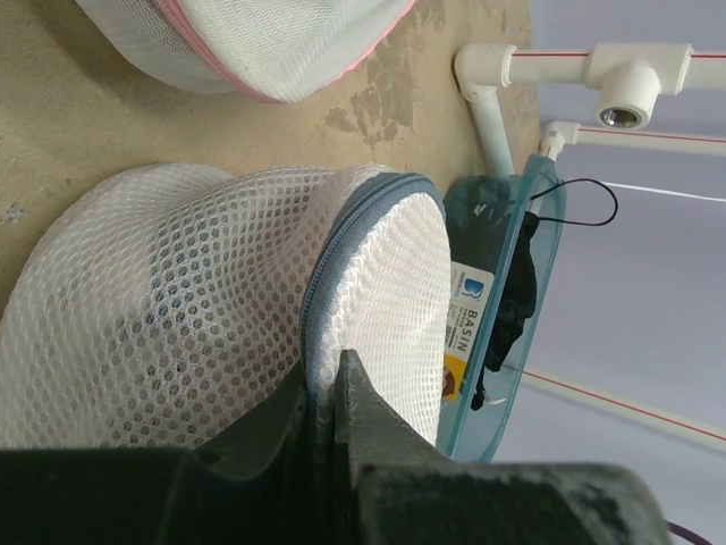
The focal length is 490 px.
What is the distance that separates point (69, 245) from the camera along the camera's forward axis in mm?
153

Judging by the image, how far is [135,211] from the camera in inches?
6.55

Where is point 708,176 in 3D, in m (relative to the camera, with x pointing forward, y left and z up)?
(0.742, -0.525, 0.146)

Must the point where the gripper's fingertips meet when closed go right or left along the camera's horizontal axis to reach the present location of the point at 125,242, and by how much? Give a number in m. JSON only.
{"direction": "left", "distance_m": 0.064}

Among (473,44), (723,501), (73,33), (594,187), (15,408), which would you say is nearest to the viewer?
(15,408)

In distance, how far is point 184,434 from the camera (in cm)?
12.9

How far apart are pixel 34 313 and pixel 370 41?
0.481ft

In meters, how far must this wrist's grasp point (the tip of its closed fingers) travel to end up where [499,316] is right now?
0.440

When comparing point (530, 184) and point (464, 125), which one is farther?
point (464, 125)

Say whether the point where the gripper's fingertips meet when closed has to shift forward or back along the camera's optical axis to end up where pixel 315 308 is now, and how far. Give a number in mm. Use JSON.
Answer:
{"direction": "back", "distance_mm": 29}

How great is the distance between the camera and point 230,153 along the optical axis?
0.241 metres

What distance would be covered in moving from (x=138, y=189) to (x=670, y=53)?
35.3 cm

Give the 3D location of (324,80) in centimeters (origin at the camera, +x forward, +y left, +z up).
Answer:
(16.9, 1.3, 6.7)

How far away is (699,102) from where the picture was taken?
24.70 inches

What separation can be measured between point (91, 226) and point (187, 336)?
2.29 inches

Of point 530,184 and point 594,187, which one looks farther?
point 594,187

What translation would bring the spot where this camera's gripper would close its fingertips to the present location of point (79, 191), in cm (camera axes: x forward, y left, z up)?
(3.4, 9.7, 5.7)

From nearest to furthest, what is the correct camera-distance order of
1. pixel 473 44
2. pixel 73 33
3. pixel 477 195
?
pixel 73 33
pixel 473 44
pixel 477 195

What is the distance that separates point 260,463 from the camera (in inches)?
2.71

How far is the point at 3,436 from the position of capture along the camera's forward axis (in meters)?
0.143

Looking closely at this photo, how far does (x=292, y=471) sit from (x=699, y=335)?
81.2cm

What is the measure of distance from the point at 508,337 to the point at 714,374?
0.334 meters

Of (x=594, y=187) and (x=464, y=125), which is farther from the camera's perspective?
(x=594, y=187)

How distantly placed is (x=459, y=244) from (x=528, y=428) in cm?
41.5

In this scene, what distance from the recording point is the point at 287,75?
0.142m

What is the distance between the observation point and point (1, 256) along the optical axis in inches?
6.49

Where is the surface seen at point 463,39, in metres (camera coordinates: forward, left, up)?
(0.434, -0.089, 0.207)
